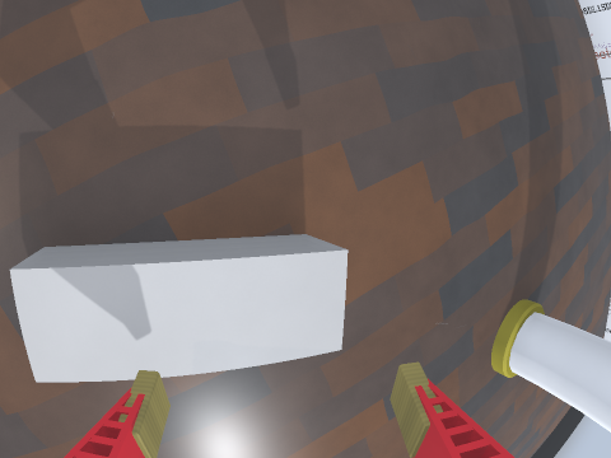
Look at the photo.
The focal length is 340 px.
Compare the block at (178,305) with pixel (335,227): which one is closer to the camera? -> The block at (178,305), by the look of it.
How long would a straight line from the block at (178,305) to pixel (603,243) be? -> Looks like 682 millimetres.
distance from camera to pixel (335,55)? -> Roughly 195 millimetres.
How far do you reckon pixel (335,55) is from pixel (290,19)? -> My estimate is 36 millimetres.
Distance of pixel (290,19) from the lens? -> 179 millimetres, roughly.
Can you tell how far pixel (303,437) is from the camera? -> Close to 227 millimetres.
